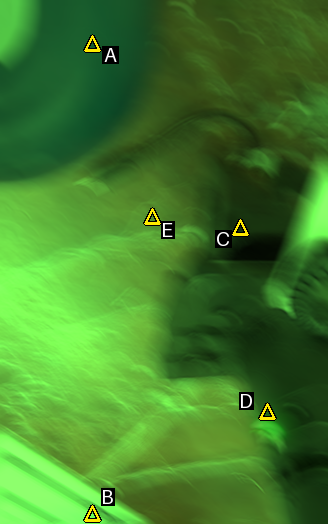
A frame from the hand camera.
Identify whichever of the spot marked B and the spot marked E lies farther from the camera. The spot marked B.
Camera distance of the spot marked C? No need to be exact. 16 cm.
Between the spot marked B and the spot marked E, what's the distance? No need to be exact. 24 cm.
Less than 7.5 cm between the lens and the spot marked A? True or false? False.
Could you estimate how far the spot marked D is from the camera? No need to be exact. 14 cm.
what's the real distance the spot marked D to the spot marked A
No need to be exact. 11 cm.
